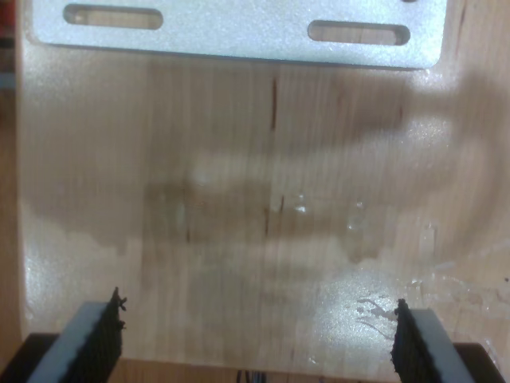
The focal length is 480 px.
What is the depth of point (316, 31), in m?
0.17
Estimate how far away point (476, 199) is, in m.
0.18
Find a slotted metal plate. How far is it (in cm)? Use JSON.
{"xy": [240, 33], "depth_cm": 16.5}
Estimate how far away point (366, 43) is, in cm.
16.7
